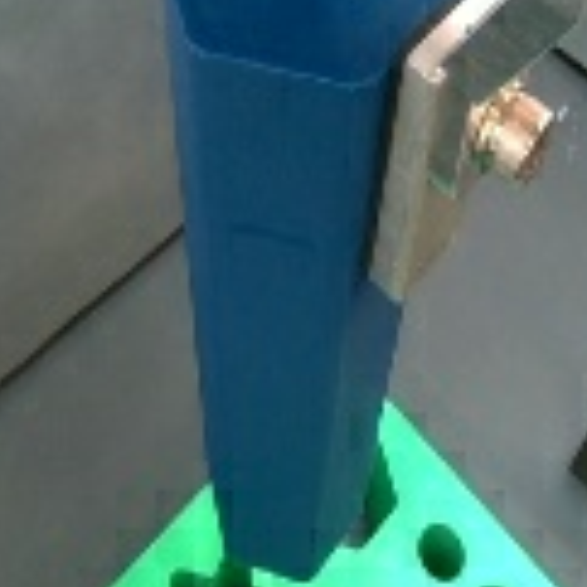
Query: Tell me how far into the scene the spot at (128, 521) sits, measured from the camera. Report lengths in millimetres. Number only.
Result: 397
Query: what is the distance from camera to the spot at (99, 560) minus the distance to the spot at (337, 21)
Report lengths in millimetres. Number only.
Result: 267
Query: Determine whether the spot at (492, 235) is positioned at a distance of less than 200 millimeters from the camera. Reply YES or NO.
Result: NO
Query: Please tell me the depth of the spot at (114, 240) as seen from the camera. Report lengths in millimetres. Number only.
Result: 460
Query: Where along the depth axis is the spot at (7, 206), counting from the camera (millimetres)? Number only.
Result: 417
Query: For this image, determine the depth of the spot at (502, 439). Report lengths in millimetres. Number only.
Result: 440
